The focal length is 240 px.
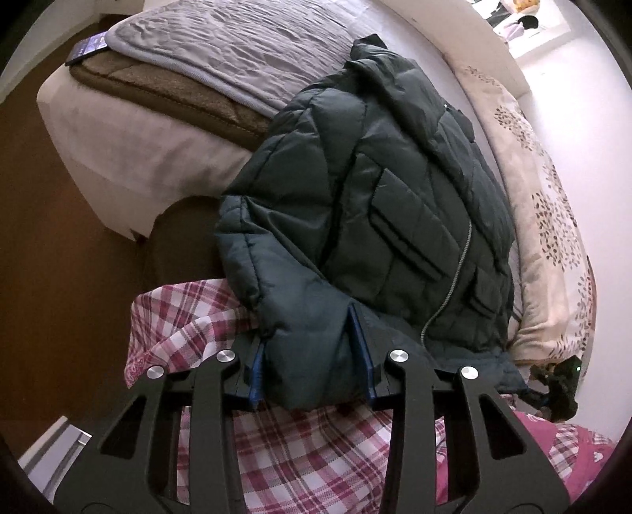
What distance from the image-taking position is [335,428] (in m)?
0.100

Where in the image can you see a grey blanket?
(237,51)

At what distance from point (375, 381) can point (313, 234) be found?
109 mm

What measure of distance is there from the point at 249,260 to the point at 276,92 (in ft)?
0.590

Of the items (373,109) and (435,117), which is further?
(435,117)

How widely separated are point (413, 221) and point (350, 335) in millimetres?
144

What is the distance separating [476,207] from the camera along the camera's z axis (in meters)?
0.286

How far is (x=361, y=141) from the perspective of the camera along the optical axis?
18.7 centimetres

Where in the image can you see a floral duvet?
(553, 222)

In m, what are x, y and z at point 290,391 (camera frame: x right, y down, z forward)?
(-0.009, 0.051, 0.082)

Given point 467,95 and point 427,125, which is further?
point 467,95

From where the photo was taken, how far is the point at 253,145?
0.609ft

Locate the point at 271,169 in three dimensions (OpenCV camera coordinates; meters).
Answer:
(-0.029, -0.057, 0.148)

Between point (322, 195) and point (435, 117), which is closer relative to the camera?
point (322, 195)

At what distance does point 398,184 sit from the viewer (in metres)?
0.197

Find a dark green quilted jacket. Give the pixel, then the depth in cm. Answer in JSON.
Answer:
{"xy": [387, 222], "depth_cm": 19.5}

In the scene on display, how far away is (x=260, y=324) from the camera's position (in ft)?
0.309

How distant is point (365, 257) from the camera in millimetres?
183

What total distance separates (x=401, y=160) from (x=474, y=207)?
0.552 feet

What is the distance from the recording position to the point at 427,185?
22.6cm
